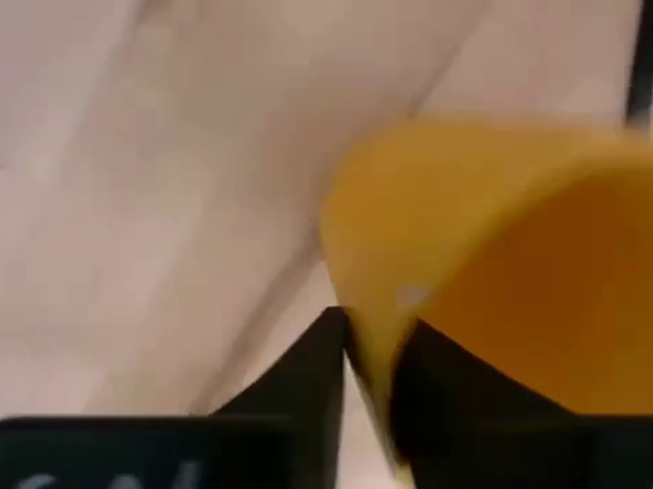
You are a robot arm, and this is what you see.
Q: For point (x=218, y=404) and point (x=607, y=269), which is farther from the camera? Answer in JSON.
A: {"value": "point (x=218, y=404)"}
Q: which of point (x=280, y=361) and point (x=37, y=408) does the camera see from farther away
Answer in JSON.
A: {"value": "point (x=37, y=408)"}
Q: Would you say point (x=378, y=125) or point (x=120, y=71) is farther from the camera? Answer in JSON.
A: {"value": "point (x=378, y=125)"}
